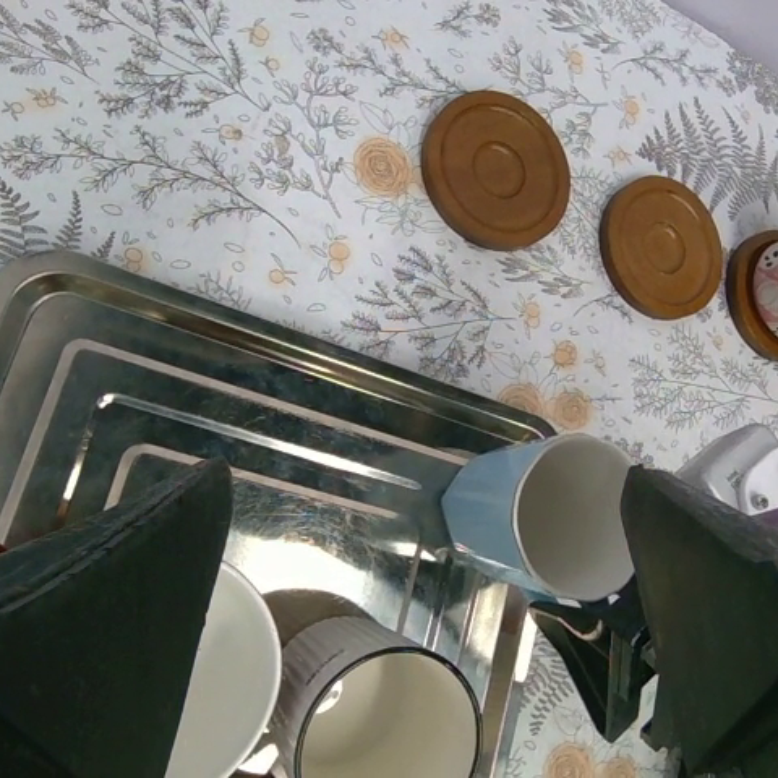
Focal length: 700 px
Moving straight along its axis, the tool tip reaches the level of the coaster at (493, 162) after 0.344 m.
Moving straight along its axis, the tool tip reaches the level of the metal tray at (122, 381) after 0.161 m.
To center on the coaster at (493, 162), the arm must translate right.
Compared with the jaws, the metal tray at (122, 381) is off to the left.
